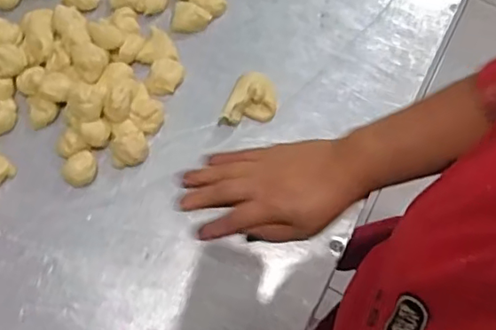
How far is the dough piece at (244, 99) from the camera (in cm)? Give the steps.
Edge pixels: (223, 105), (277, 105)
Real span ≈ 5.1 cm
Span in pixels = 277 - 223 = 54 px
Focal length ≈ 570 px
Depth = focal length × real span / span in pixels = 570 × 5.1 / 54 = 53.8 cm
